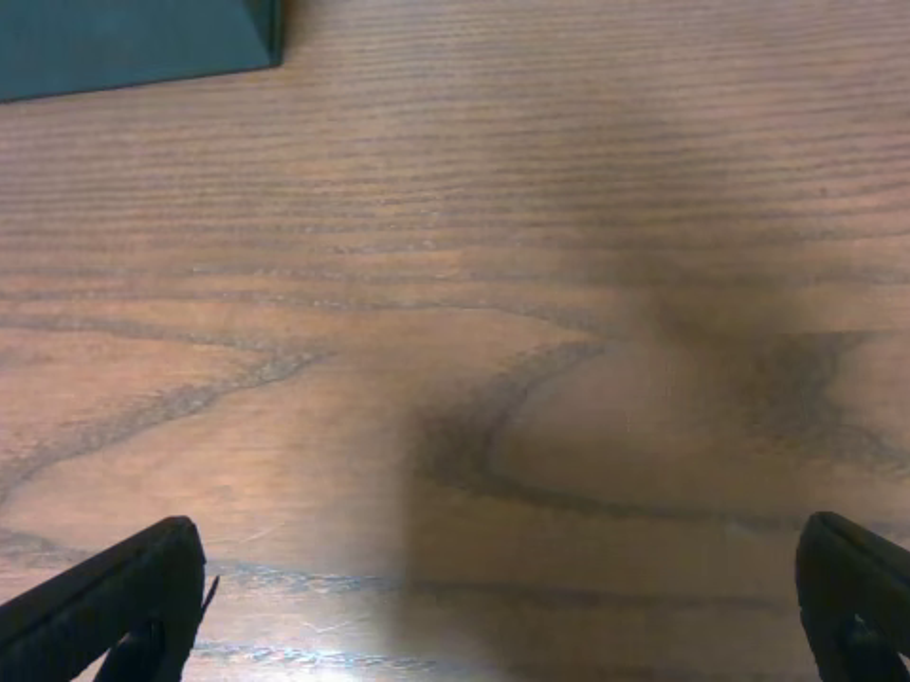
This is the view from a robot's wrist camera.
remaining end effector advance to the container seen at <80, 42> (mm): 151
TCP aim correction toward the container seen at <80, 42> (mm; use signs: + is right and up): -137, +77
